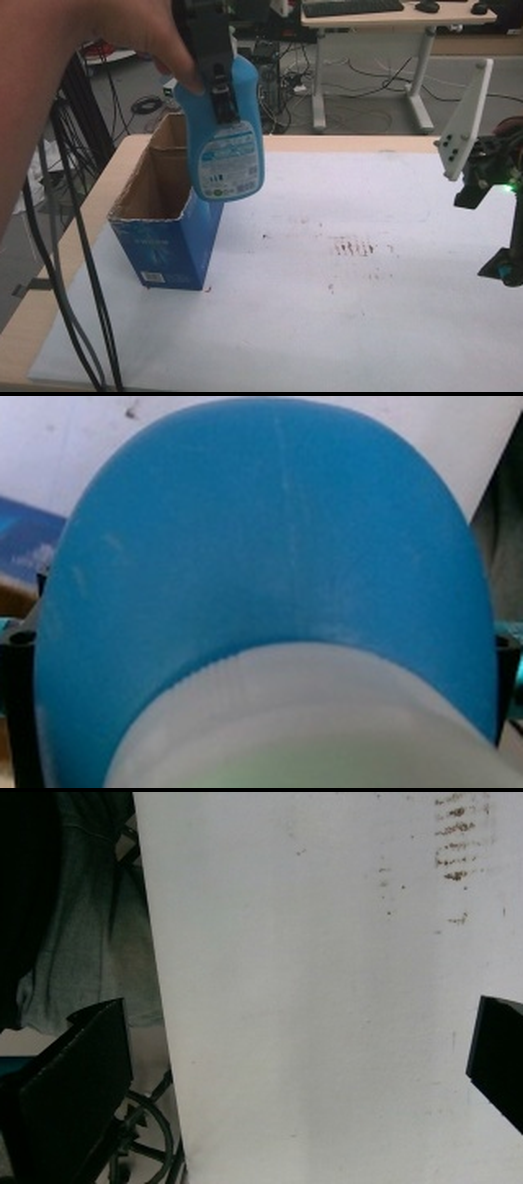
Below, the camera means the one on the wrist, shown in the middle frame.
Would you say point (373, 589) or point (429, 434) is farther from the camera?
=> point (429, 434)
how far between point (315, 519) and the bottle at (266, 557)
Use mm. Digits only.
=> 11
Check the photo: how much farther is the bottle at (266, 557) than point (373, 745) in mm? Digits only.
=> 23
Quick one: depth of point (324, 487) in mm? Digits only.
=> 90
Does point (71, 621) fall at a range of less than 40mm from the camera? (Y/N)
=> N
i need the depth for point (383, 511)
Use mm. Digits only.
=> 92
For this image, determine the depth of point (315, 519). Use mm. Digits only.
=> 87
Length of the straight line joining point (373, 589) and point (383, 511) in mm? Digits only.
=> 14
